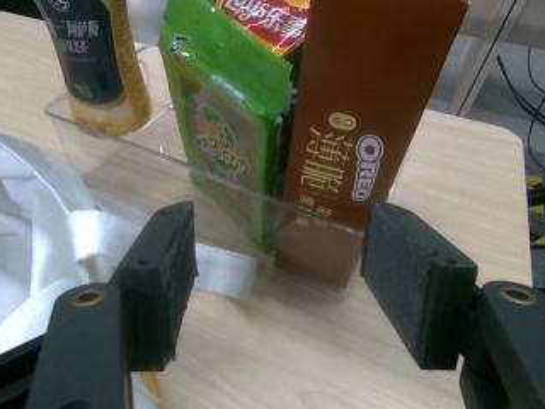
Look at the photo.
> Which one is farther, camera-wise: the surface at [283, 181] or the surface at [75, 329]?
That would be the surface at [283, 181].
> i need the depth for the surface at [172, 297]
7.6 centimeters from the camera.
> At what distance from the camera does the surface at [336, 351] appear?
Roughly 23.7 centimeters from the viewpoint.
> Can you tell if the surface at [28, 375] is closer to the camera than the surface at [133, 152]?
yep
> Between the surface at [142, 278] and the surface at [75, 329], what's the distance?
Just about 1.5 centimeters.
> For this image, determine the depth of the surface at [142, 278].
Close to 6.8 centimeters.
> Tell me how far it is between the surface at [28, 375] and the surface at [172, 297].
Somewhere around 2.8 centimeters.
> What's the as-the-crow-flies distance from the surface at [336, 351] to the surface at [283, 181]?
Close to 11.3 centimeters.
